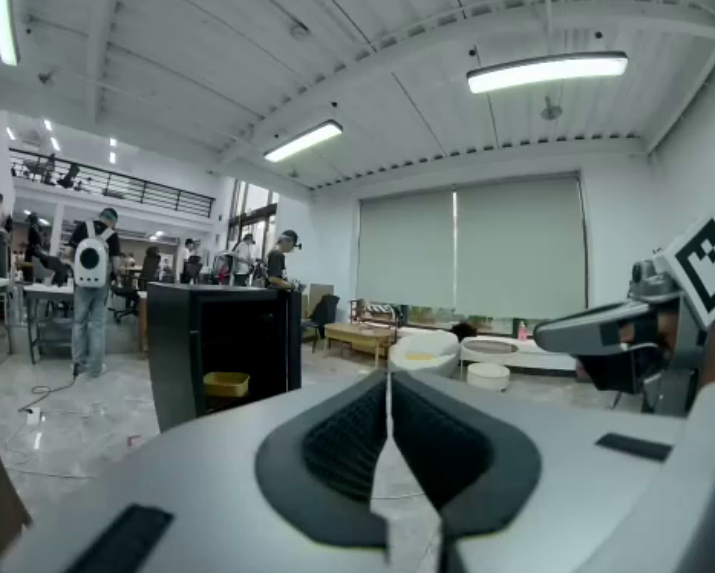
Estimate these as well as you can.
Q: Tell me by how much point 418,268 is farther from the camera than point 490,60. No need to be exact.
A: approximately 8 feet
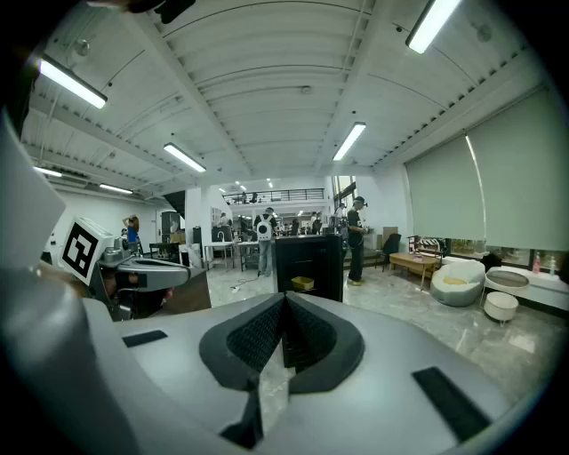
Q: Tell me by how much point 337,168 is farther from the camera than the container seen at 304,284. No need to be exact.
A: approximately 9 feet
